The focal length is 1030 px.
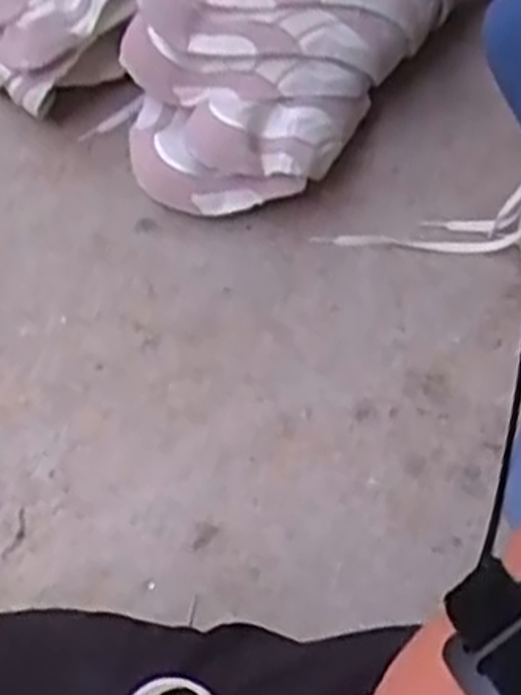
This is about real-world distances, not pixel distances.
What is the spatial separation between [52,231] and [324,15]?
11.05 inches

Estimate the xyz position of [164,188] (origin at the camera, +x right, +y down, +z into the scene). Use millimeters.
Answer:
(-76, -127, 823)

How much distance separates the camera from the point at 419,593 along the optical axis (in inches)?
27.69

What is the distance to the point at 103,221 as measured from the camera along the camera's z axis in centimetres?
85.1

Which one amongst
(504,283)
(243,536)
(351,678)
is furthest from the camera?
(504,283)

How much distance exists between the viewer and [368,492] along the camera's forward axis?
732 mm

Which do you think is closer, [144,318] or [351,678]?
[351,678]

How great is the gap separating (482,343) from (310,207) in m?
0.178

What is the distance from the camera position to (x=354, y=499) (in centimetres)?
73.1

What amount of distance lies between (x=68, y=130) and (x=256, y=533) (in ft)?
1.298

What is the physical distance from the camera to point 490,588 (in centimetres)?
27.1

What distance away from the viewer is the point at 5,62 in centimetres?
85.6

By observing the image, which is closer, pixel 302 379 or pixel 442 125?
pixel 302 379

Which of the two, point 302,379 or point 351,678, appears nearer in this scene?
point 351,678

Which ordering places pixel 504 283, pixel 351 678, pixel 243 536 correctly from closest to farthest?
pixel 351 678, pixel 243 536, pixel 504 283

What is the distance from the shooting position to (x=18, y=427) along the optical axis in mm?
782

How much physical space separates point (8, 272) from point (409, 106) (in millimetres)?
364

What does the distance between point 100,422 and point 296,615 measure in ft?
0.683

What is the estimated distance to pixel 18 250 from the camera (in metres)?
0.852

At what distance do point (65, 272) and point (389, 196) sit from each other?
272 millimetres

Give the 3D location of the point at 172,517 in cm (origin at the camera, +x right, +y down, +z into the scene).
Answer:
(-6.2, 12.1, 73.6)

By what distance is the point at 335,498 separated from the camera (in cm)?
73.4

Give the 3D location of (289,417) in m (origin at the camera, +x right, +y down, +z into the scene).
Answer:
(0.022, 0.053, 0.766)
